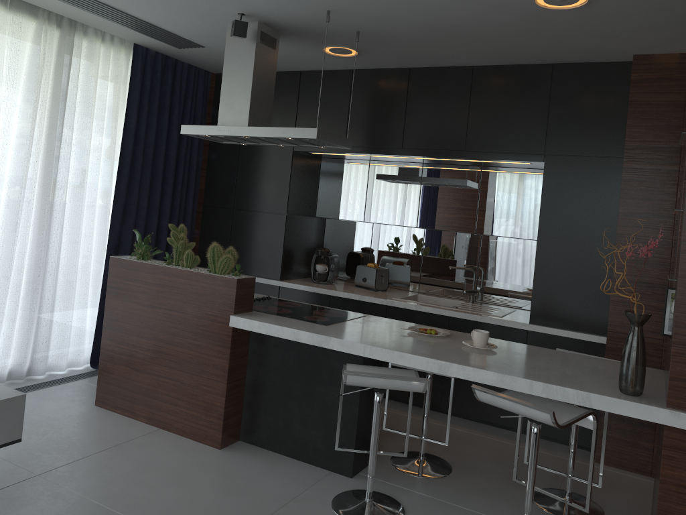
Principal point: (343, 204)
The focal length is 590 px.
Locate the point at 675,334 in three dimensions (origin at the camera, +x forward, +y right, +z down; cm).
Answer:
(232, 130, 51)

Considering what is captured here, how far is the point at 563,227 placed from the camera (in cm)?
397

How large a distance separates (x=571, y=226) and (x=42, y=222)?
11.9ft

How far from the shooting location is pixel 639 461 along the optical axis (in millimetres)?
3562

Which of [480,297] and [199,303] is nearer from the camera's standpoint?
[199,303]

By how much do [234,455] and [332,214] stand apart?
251 centimetres

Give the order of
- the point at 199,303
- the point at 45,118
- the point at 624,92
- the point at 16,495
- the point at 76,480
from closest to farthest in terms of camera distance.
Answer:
the point at 16,495 < the point at 76,480 < the point at 199,303 < the point at 624,92 < the point at 45,118

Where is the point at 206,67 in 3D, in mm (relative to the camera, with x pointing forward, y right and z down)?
(5269, -1214, -1221)

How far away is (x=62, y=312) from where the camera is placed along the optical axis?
14.4 feet

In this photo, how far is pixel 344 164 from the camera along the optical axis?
532 cm

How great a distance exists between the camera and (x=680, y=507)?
228 cm

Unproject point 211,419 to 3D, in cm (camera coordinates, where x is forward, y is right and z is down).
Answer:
(336, -75, 122)

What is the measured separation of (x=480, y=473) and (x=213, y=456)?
150 cm

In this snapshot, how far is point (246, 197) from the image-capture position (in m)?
5.22

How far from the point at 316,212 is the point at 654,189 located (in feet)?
9.26

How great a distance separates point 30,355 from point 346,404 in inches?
96.9

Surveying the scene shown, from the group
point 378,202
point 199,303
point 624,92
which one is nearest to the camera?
point 199,303

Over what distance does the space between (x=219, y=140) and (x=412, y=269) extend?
207 centimetres

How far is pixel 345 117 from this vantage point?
480cm

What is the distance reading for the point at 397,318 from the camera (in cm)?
449

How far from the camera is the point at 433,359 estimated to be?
274 cm

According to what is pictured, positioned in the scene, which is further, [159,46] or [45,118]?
[159,46]
